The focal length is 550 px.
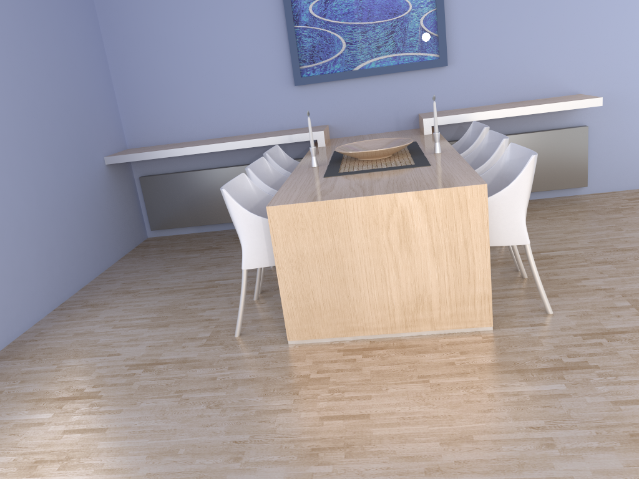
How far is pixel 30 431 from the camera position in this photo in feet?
7.63

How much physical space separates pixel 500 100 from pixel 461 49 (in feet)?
1.73

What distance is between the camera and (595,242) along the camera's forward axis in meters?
3.60

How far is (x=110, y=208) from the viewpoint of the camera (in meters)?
4.57

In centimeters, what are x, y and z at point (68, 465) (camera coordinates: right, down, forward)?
(-94, 85, 208)

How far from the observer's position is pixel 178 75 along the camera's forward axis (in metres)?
4.74

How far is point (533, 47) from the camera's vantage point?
14.5 feet

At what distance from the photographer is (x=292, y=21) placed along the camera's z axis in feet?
14.6

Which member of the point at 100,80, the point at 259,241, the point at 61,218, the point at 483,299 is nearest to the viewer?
the point at 483,299

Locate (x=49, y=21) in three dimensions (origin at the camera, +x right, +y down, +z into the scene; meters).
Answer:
(-1.93, -1.56, 3.95)

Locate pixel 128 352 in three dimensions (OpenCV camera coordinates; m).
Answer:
(-1.01, 0.60, 2.93)

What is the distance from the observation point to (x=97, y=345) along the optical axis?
10.0 ft

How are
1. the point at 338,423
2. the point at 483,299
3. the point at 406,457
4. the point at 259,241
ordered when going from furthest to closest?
the point at 259,241 > the point at 483,299 > the point at 338,423 > the point at 406,457

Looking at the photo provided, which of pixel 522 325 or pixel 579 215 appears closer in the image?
pixel 522 325

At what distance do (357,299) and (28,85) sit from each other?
266 cm

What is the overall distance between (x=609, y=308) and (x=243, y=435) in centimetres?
186

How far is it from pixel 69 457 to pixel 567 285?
8.37 feet

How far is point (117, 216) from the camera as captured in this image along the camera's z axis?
184 inches

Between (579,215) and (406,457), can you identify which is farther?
(579,215)

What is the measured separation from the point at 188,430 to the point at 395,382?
87 cm

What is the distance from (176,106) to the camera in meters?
4.82

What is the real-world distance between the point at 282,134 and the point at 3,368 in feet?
8.40
